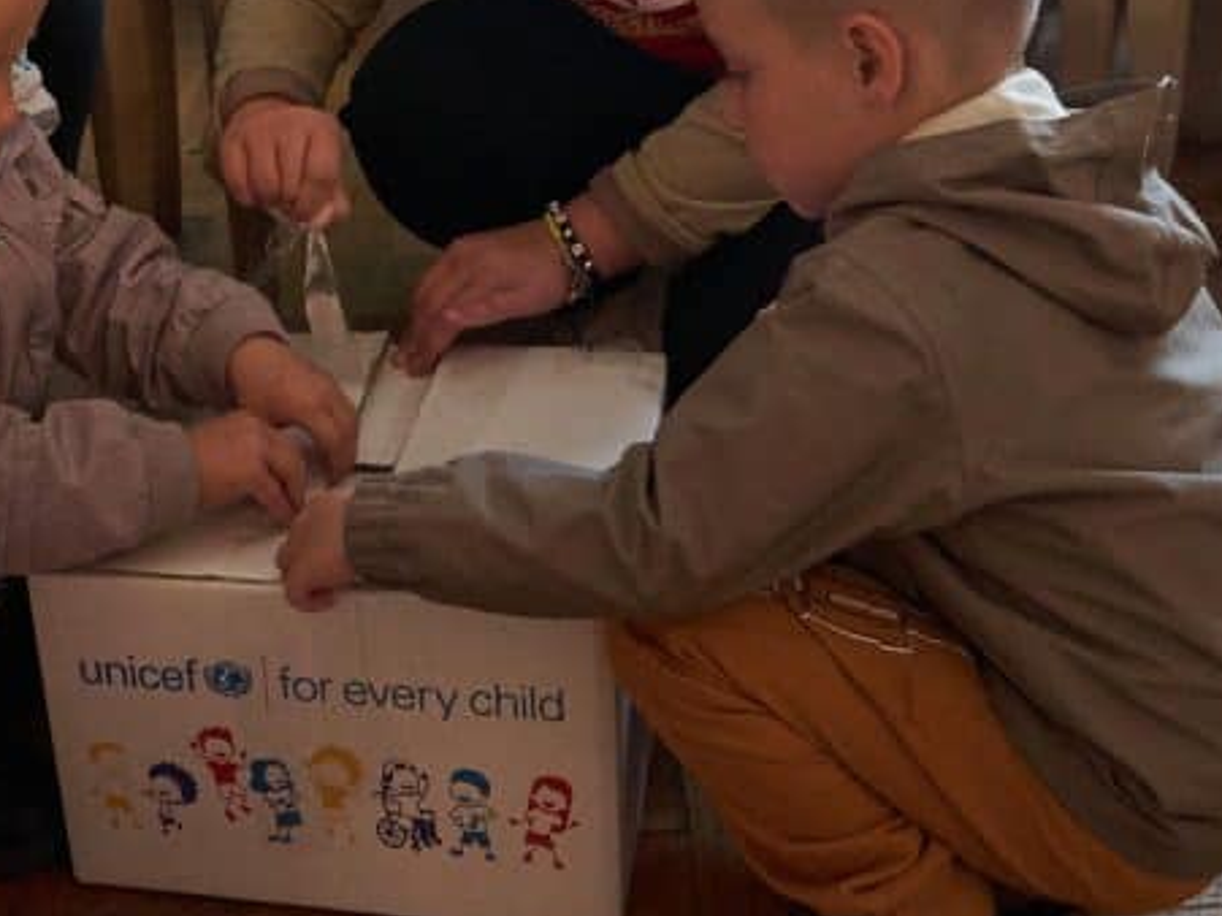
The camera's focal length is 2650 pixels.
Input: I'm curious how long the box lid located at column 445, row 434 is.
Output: Estimated 1.2 ft.
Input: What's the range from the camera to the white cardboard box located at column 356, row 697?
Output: Maybe 5.1 ft.
